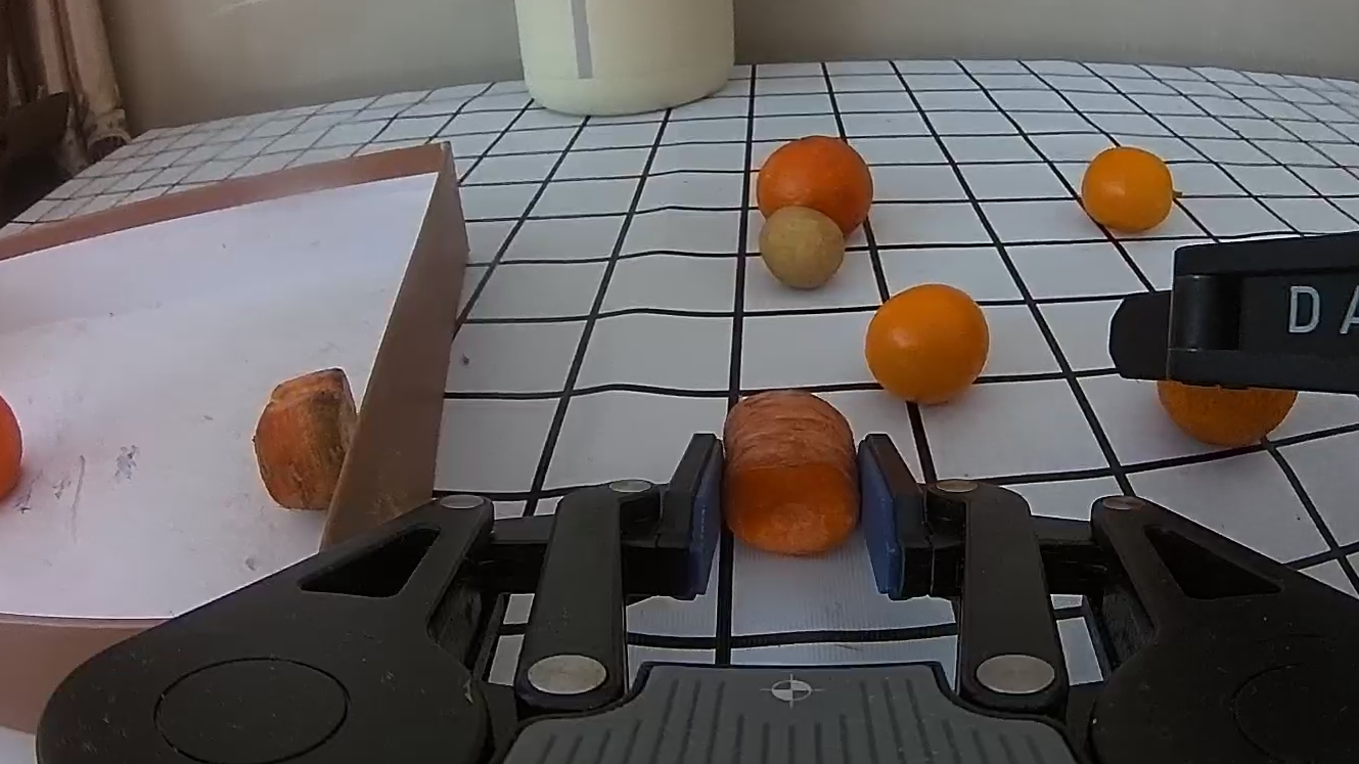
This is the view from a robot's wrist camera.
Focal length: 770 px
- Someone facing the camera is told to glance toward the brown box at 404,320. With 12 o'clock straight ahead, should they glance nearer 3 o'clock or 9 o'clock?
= 3 o'clock
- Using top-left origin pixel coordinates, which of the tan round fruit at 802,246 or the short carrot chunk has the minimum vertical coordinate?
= the tan round fruit
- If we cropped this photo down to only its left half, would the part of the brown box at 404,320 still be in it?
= yes
